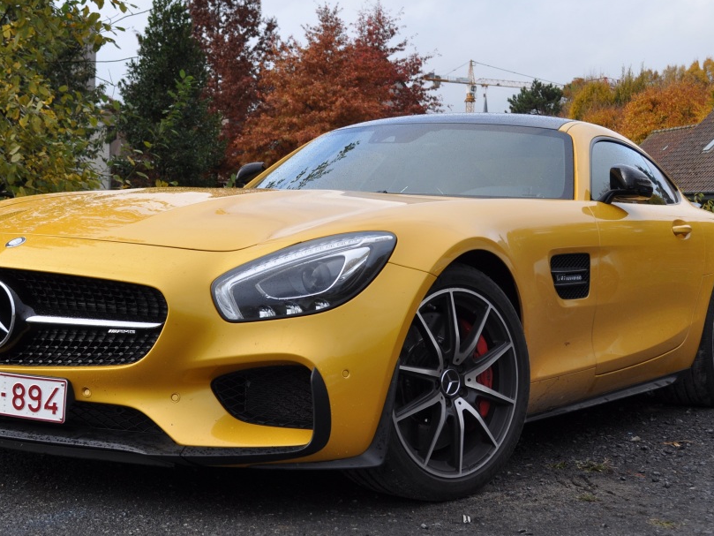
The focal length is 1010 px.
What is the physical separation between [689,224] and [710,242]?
1.01 ft

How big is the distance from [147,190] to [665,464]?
2323mm

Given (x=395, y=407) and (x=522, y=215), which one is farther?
(x=522, y=215)

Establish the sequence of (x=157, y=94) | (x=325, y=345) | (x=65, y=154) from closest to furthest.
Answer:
(x=325, y=345)
(x=65, y=154)
(x=157, y=94)

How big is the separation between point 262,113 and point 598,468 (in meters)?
29.9

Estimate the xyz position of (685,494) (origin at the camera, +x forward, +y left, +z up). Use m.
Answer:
(3.46, -1.12, -0.77)

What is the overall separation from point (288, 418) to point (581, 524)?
0.95 metres

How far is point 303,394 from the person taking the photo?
111 inches

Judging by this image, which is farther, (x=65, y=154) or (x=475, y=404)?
(x=65, y=154)

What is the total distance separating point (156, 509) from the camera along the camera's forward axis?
2.97 m

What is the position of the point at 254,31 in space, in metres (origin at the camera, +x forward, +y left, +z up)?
(37.49, 3.81, 8.79)

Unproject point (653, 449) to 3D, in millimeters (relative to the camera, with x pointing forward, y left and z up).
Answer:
(4243, -1242, -759)

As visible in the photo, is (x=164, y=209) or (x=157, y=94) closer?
(x=164, y=209)

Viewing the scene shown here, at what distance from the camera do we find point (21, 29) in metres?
7.14

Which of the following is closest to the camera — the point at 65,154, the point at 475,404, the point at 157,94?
the point at 475,404

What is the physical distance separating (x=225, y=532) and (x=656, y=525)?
1291mm

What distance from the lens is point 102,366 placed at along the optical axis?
2888 millimetres

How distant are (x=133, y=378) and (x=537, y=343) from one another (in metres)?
1.48

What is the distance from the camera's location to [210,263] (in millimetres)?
2902

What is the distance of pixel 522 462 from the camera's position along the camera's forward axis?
3.84 meters

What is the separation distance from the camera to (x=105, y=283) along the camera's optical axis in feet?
9.59

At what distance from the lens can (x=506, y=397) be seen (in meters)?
3.35

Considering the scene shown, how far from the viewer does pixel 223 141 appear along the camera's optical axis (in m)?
27.8
